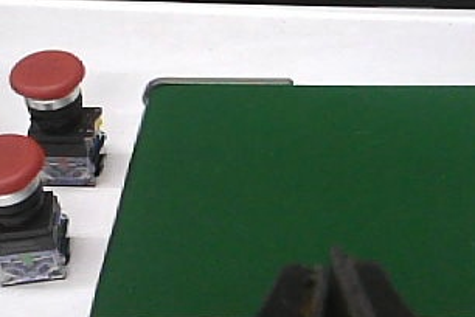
### The red button at 48,75: how wide? Reply in plain English.
Probably around 38 mm.

### From the camera, how far is the red button at 48,75? Reply in plain English.
402 mm, roughly.

